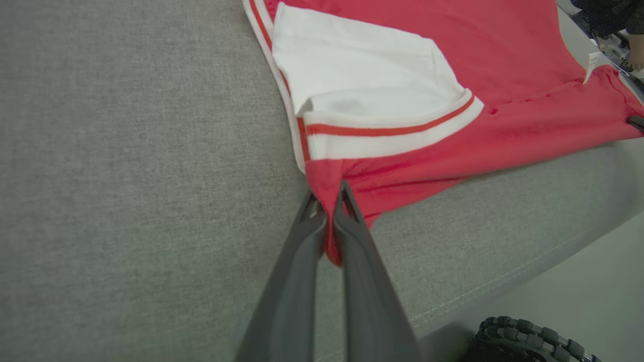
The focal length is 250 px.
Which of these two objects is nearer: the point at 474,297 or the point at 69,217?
the point at 69,217

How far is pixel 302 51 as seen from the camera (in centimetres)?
16.0

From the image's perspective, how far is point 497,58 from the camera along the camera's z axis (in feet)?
0.784

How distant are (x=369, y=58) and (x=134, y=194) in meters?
0.164

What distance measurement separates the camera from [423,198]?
0.516 feet

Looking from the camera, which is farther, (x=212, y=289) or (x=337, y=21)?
(x=337, y=21)

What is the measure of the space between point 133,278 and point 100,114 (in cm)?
7.8

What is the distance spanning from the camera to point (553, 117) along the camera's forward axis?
0.715 feet

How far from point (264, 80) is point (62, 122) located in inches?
3.89

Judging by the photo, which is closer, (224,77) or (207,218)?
(207,218)

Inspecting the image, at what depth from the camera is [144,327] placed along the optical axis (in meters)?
0.098

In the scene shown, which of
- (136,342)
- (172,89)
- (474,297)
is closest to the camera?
(136,342)

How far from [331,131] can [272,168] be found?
3.7 cm

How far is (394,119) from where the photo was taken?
14.8 cm

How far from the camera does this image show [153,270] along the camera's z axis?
0.103 meters

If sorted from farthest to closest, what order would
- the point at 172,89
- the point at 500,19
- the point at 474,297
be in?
the point at 500,19
the point at 474,297
the point at 172,89

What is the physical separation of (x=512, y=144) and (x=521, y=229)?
0.068 metres

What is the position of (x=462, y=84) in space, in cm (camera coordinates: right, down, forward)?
(11.7, -7.4, 20.3)

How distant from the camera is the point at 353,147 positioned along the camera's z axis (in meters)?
0.129

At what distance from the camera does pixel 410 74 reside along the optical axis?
181 millimetres

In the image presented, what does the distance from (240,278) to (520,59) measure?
333 mm

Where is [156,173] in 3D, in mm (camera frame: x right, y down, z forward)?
(-77, 0, 112)

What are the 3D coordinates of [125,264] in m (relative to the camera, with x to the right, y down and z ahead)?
(-0.083, 0.038, 0.100)
